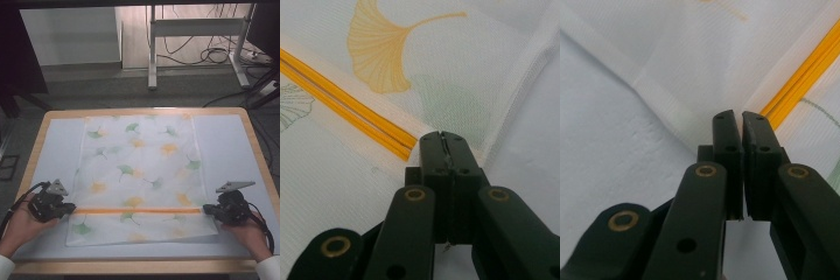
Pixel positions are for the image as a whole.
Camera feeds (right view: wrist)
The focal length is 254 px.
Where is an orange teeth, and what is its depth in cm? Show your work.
Position in the image: (817, 60)
Opposite edges: (812, 51), (829, 65)
Apparent size = √((829 - 812)² + (65 - 51)²) = 22 px
Real size ≈ 1.2 cm
Depth = focal length · real size / apparent size = 254 · 1.2 / 22 = 13.9 cm
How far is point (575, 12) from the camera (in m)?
0.135
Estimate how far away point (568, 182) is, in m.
0.123
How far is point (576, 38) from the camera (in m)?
0.134
